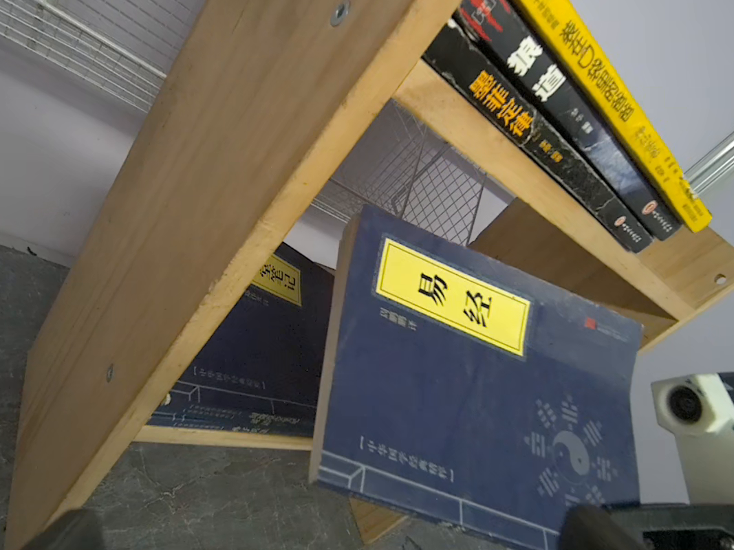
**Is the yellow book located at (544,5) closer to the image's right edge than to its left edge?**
yes

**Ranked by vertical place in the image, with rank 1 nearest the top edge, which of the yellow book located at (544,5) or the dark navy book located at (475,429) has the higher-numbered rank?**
the dark navy book

